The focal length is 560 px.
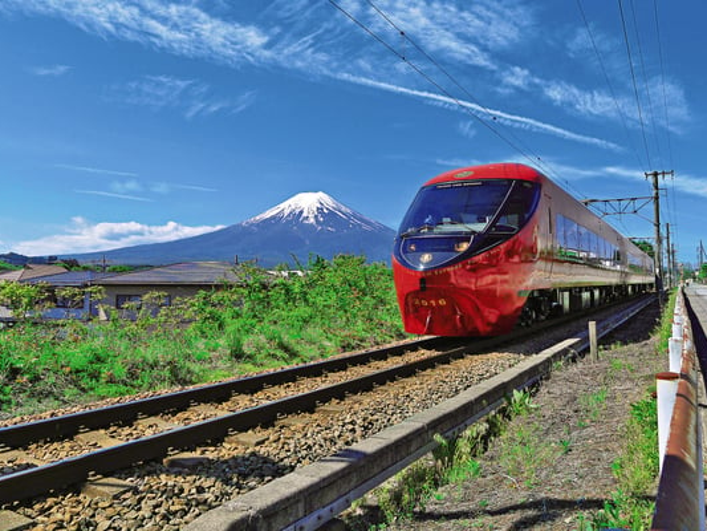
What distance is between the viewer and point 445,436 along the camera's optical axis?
5.04m

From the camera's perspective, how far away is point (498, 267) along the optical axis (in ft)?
32.0

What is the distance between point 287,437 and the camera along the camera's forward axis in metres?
5.04

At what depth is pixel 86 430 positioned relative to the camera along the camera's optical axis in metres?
5.26

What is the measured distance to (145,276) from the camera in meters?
42.7

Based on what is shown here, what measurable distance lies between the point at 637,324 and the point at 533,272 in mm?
8352

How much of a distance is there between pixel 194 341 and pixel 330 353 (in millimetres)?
2649

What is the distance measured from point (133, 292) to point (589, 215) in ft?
110

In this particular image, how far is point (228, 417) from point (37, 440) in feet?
5.38

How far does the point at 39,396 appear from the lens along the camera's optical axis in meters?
6.82

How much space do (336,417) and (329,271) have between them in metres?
10.3

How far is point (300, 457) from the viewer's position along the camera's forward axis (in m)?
4.56

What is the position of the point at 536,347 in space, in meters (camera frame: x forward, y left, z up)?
(11.10, -3.68, -1.64)

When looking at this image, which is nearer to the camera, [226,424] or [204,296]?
[226,424]

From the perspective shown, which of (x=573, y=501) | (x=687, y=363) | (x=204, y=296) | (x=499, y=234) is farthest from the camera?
(x=204, y=296)

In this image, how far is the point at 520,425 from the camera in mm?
5580

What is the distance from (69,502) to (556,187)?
455 inches

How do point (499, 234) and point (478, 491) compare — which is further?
point (499, 234)

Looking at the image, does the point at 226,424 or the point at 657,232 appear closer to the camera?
the point at 226,424

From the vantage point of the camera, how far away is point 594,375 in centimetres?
809

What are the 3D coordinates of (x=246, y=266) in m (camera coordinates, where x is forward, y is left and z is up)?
(13.81, 2.65, -0.02)

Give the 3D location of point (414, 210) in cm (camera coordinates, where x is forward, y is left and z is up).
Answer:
(1120, -123, 111)

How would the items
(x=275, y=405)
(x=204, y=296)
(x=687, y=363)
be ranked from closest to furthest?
(x=687, y=363)
(x=275, y=405)
(x=204, y=296)
